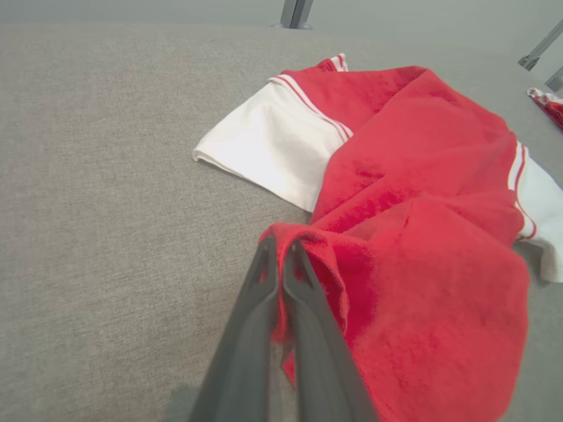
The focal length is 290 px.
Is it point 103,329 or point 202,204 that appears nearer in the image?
point 103,329

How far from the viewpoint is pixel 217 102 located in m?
0.236

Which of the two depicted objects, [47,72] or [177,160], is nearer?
[177,160]

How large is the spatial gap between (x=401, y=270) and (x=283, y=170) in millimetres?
114

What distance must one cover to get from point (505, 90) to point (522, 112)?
52mm

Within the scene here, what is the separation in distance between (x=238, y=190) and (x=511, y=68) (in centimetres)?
58.9

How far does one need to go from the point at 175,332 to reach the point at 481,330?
0.147 m

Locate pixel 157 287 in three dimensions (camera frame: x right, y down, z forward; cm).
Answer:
(-6.5, 4.0, 14.9)

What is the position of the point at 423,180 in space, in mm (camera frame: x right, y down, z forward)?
(81, -17, 163)

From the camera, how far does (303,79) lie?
0.262 m

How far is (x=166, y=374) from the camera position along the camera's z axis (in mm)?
131

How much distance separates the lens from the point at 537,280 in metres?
0.231

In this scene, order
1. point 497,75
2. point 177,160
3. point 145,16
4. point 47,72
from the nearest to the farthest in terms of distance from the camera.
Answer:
point 177,160 < point 47,72 < point 497,75 < point 145,16

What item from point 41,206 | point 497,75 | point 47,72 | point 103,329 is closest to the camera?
point 103,329

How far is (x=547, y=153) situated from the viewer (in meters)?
0.347

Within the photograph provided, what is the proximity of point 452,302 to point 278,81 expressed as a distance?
21.6 cm

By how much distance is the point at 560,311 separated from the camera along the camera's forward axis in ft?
0.738

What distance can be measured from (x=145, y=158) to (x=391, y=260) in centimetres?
16.2

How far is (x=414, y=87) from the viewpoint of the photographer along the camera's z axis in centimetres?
23.9

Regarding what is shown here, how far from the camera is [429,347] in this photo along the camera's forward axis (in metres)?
0.126

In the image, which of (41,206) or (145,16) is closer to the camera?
(41,206)

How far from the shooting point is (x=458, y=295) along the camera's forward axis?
0.407ft

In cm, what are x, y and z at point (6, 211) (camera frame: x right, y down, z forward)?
(-14.8, 0.0, 15.1)
